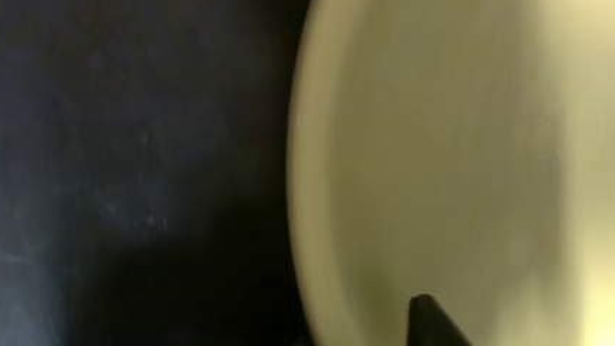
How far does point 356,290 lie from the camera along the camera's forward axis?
0.104m

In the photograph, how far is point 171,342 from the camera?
92mm

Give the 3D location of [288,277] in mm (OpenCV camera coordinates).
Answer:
(-4, 21, 98)

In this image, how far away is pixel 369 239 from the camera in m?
0.104

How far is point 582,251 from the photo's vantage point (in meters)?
0.122

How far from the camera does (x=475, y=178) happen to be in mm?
111

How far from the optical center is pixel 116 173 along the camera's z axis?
0.088 m

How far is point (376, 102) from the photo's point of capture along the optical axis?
0.333ft

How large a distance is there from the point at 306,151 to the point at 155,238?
3.3 centimetres

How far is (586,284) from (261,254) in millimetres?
92

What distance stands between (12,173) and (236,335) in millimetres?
49

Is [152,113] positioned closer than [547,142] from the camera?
Yes

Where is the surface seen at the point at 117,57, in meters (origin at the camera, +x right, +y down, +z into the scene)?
(-0.033, -0.021, 0.086)

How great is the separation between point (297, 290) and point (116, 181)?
0.133ft

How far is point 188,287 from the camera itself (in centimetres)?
9.2

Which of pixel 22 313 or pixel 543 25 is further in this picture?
pixel 543 25

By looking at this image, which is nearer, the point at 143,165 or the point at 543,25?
the point at 143,165

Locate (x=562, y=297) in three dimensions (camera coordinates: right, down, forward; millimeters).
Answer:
(69, 34, 122)

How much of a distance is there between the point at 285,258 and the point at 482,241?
0.050m

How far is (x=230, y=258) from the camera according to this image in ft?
0.308
